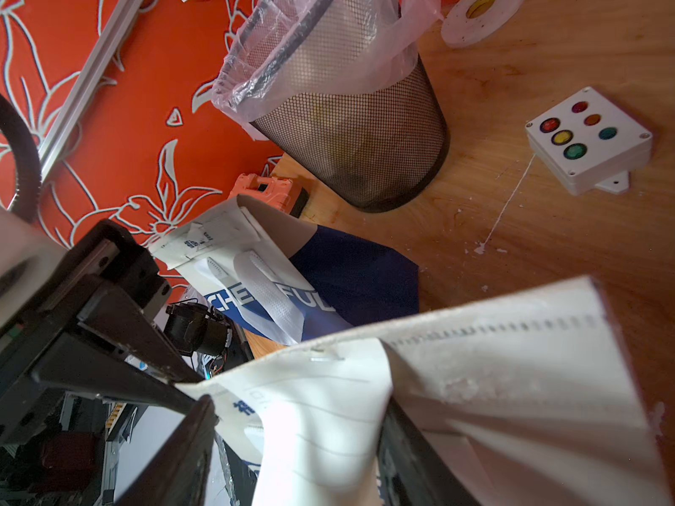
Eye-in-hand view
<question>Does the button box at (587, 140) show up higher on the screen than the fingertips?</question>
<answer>yes</answer>
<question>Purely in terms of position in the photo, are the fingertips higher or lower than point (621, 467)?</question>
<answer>higher</answer>
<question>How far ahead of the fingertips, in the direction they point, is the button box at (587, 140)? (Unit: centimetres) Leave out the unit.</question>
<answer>21.8</answer>
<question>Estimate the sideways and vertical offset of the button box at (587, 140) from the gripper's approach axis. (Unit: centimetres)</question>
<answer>right: 27.2; up: 5.3</answer>
